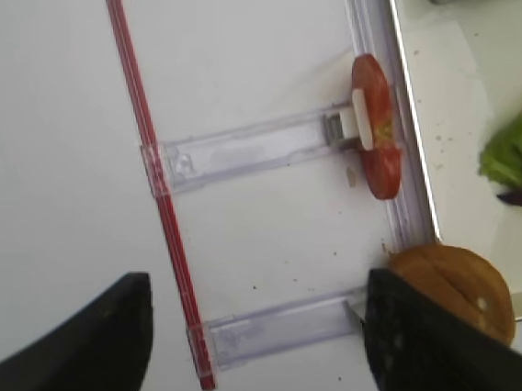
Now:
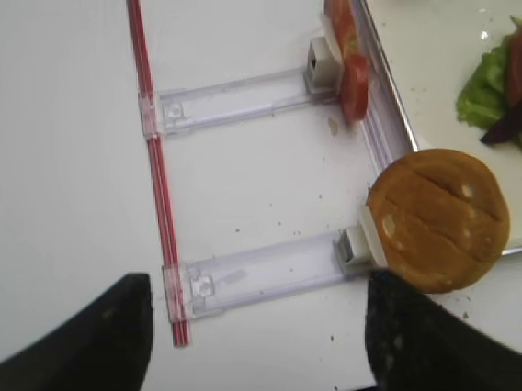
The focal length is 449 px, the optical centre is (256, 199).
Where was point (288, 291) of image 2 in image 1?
[302, 343]
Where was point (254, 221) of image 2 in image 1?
[270, 279]
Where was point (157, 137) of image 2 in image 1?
[166, 193]
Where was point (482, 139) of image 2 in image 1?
[499, 196]
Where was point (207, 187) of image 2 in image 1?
[223, 245]
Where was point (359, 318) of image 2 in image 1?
[364, 365]
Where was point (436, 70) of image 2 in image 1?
[465, 112]
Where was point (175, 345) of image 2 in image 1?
[203, 389]
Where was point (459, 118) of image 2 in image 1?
[481, 172]
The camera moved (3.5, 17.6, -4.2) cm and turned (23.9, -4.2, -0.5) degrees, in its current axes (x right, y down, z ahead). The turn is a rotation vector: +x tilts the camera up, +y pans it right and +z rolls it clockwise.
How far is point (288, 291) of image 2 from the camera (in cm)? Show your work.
Same point in image 1: (302, 343)
Lens distortion: small
With the camera's turn undone = (302, 343) rotated by (-23.9, 4.2, 0.5) degrees = (351, 603)
Disparity in y = 603 - 291 = 312 px
Pixels from centre = 603 - 199 = 404 px
Depth = (focal length * move down - pixels from centre * move ahead) / disparity = (449 * 17.6 - 404 * (-4.2)) / 312 = (7902.4 - (-1696.8)) / 312 = 9599.2 / 312 = 30.8 cm
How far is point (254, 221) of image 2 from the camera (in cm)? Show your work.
Same point in image 1: (270, 279)
Lens distortion: small
With the camera's turn undone = (270, 279) rotated by (-23.9, 4.2, 0.5) degrees = (308, 503)
Disparity in y = 503 - 221 = 282 px
Pixels from centre = 503 - 199 = 304 px
Depth = (focal length * move down - pixels from centre * move ahead) / disparity = (449 * 17.6 - 304 * (-4.2)) / 282 = (7902.4 - (-1276.8)) / 282 = 9179.2 / 282 = 32.6 cm
